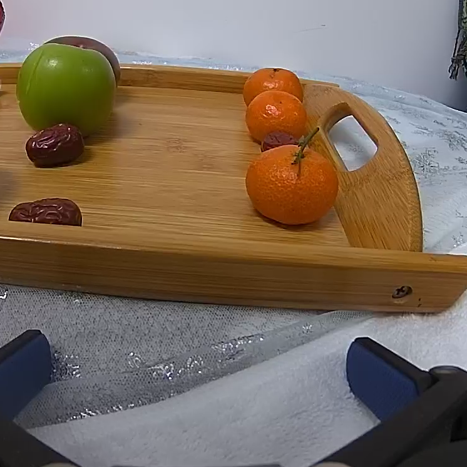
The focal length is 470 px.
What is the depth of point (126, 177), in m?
0.232
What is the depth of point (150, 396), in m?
0.138
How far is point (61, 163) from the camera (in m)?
0.236
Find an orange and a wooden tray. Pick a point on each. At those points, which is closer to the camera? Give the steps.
Orange: at (273, 111), depth ≈ 26.6 cm
Wooden tray: at (176, 218), depth ≈ 20.3 cm
Comparison: 20.3 < 26.6
Closer: wooden tray
